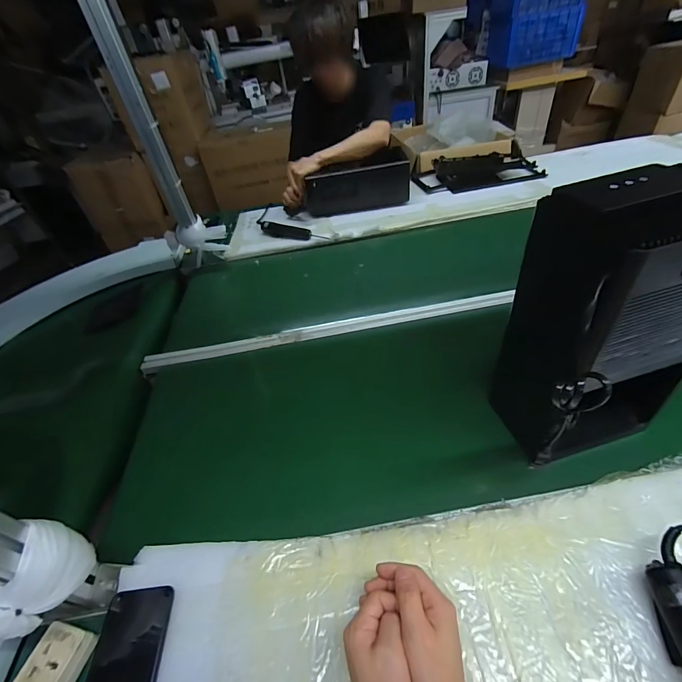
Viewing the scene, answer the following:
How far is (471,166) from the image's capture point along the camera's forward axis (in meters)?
1.355

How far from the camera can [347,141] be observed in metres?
1.184

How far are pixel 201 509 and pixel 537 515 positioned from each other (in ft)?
1.787

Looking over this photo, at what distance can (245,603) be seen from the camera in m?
0.421

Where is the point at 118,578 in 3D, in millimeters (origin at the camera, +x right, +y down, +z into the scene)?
(-283, 302, 446)

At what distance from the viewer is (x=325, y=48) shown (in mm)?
1142

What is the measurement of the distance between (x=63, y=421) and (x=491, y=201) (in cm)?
130.6

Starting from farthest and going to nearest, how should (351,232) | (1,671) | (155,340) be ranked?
1. (351,232)
2. (155,340)
3. (1,671)

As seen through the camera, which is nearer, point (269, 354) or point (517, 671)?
point (517, 671)

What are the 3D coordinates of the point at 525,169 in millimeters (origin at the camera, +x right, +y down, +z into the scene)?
(696, -649, 1322)

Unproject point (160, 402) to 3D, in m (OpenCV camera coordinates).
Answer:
(-0.359, 0.123, 0.696)

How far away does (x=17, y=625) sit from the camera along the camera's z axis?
34.0cm

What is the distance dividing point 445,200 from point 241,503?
1111 millimetres

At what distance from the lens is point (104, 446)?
0.642 metres

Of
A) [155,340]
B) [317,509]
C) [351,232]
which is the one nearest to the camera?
[317,509]

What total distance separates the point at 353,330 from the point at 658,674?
63.5cm

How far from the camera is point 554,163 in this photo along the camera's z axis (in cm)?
136.8

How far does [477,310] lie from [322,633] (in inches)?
23.12

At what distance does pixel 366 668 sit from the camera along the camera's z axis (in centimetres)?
30.9

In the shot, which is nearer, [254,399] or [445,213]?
[254,399]

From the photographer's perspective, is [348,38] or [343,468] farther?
[348,38]

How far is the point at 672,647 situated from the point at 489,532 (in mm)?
179

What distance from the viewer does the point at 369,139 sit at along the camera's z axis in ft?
3.938
